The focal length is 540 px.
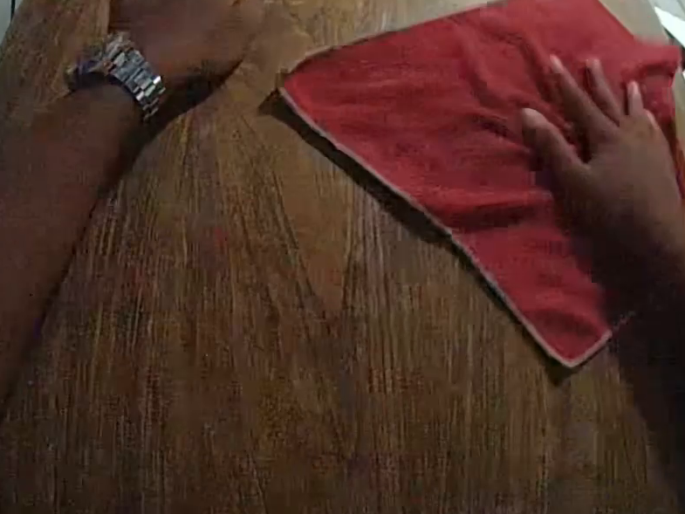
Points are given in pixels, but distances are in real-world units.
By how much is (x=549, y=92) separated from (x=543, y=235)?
12.8 cm

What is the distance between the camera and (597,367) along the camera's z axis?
0.32m

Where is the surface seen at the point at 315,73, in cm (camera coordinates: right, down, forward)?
(-2.1, -13.2, 36.7)

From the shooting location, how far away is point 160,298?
0.963 ft

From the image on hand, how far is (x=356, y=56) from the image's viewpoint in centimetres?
37.8

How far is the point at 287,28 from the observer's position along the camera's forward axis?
1.254ft

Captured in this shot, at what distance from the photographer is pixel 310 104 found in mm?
355

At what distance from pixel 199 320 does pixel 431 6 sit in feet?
1.04

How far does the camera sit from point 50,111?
31.4 cm

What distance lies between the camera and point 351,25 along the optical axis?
0.39 metres

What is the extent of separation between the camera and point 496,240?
1.123ft

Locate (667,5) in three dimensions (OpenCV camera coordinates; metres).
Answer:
(1.401, -1.213, 1.910)

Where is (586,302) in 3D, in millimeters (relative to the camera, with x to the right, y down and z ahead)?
(161, 27, 329)

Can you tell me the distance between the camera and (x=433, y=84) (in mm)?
375

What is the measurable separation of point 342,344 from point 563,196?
18.7 centimetres
